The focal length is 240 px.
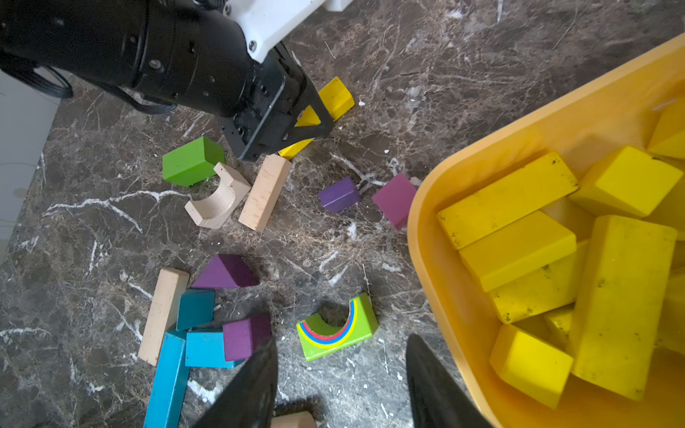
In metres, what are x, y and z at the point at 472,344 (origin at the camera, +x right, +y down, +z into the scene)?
(0.092, 0.086, 0.167)

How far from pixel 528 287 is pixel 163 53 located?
25.0cm

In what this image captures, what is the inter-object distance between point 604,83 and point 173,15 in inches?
8.92

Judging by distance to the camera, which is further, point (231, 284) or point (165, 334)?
point (165, 334)

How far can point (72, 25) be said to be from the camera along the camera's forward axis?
96 mm

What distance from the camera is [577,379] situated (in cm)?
15.3

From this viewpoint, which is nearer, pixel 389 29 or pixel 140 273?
pixel 389 29

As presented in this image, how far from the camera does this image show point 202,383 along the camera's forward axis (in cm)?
24.4

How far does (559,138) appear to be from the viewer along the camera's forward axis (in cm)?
17.3

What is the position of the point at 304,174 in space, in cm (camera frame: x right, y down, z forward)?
(-3.8, -3.7, 25.1)

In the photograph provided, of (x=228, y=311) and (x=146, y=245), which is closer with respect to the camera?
(x=228, y=311)

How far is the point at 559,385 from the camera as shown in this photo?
0.448ft

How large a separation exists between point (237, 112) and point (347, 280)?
15.4 cm

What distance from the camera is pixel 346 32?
0.873 ft

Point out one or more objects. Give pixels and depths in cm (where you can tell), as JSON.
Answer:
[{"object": "green rainbow arch", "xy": [335, 330], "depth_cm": 19.9}, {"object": "orange-yellow bowl", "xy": [426, 236]}]

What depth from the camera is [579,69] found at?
0.628 feet

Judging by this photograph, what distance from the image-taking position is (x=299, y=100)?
0.562 feet

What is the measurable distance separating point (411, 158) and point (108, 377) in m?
0.41
